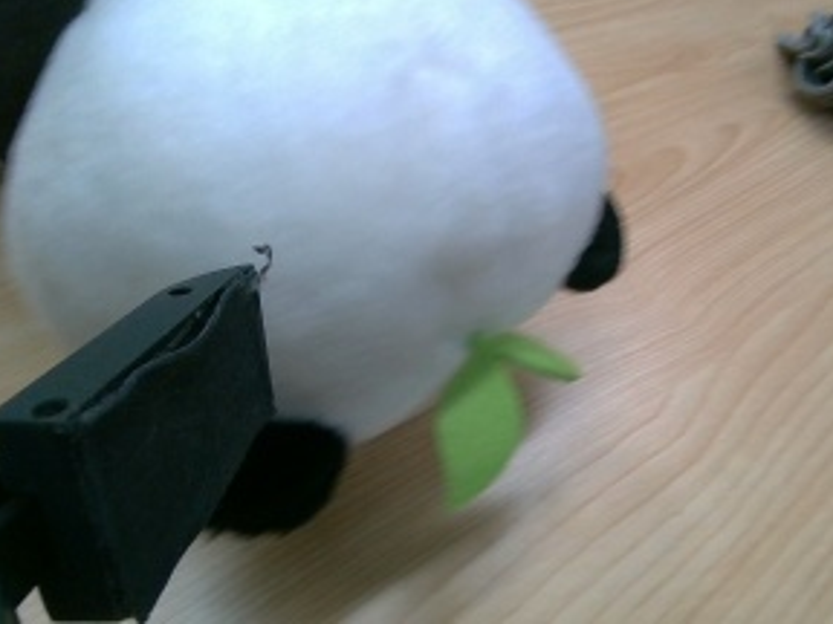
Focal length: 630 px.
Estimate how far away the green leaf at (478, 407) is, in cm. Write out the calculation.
True size ≈ 2.0 cm
Endpoints: (448, 382), (519, 441)
Apparent size = sqrt((519 - 448)^2 + (441 - 382)^2) = 92 px
Distance = focal length * true size / apparent size = 630 * 2.0 / 92 = 13.7 cm
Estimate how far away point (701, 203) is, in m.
0.286
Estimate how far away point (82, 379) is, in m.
0.061
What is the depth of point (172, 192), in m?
0.105
